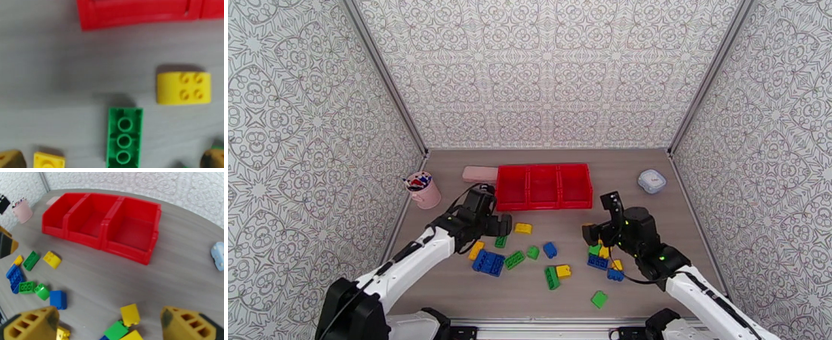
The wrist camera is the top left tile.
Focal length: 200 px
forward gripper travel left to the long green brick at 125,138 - 7 cm.
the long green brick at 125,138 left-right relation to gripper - Right.
